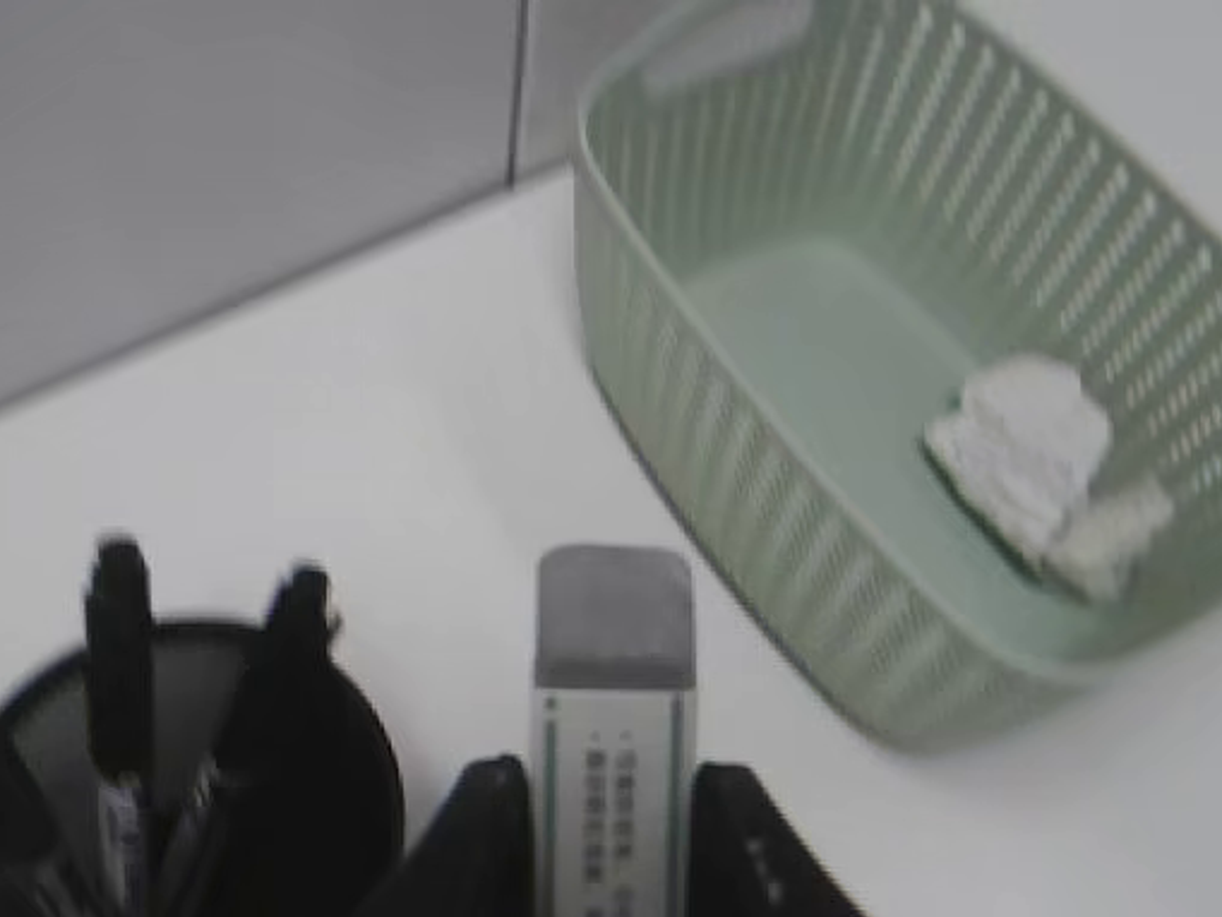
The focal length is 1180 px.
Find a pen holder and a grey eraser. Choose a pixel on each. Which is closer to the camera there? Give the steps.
Pen holder: at (318, 834), depth: about 23.7 cm
Grey eraser: at (615, 606), depth: about 11.3 cm
Compare the depths: 11.3 < 23.7
Closer to the camera: grey eraser
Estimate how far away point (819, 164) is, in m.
0.42
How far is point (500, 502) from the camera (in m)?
0.37
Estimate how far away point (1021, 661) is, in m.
0.27
